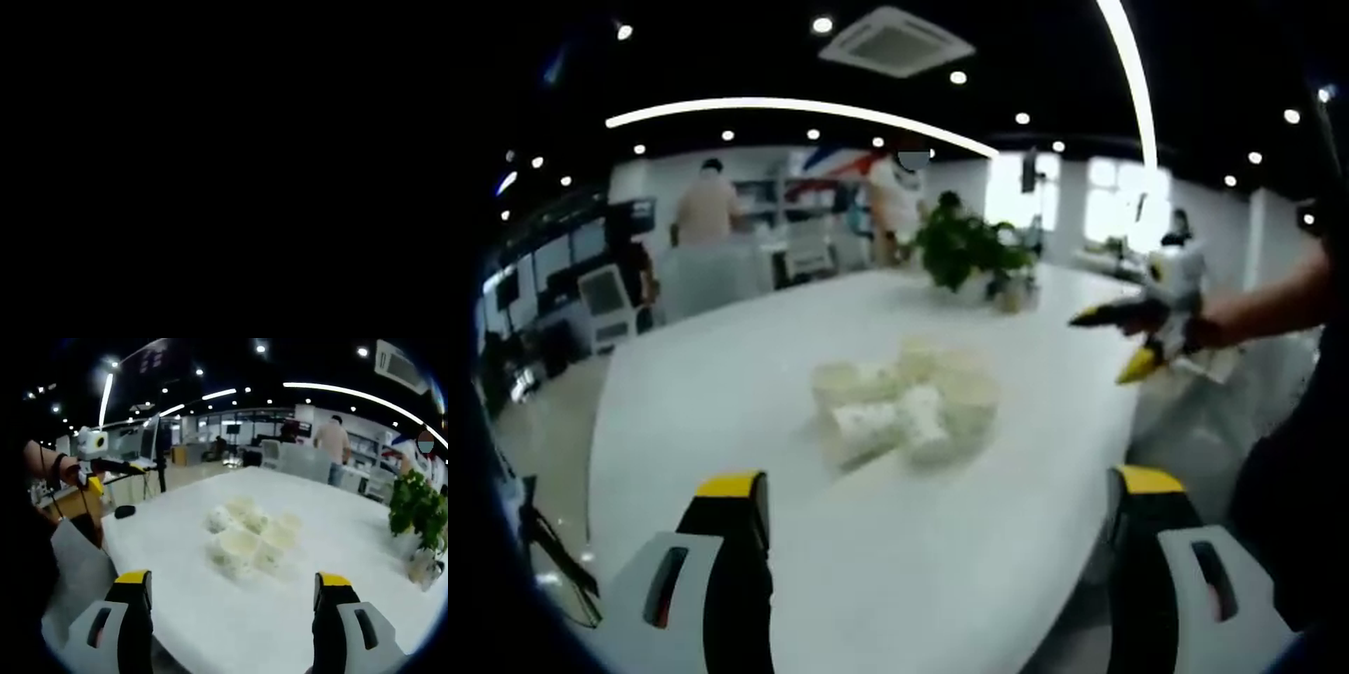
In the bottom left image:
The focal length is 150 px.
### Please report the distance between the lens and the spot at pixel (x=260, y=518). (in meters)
0.399

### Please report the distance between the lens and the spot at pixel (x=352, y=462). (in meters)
3.206

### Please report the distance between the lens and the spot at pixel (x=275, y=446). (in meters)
2.053

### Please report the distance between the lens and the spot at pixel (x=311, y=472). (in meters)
1.005

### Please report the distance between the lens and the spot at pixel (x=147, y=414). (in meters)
4.227

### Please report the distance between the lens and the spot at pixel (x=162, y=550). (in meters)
0.343

